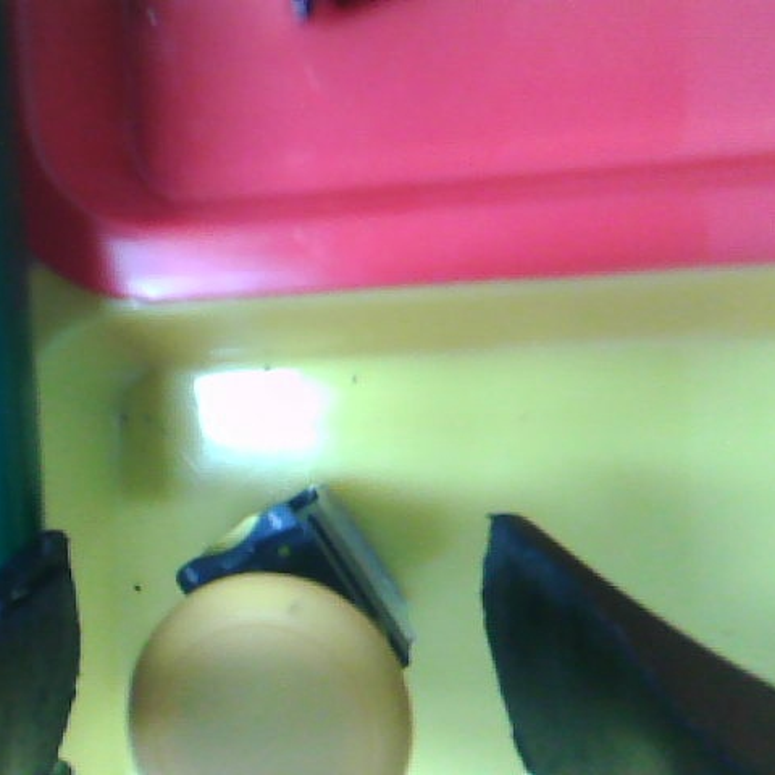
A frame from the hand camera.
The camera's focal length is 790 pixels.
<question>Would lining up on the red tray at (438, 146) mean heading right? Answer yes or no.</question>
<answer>yes</answer>
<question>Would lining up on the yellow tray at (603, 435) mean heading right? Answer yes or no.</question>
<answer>yes</answer>
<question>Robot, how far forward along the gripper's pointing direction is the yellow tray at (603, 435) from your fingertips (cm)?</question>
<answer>About 6.2 centimeters, forward only.</answer>
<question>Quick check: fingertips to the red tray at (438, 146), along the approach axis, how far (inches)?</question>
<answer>3.3 inches in the pointing direction.</answer>
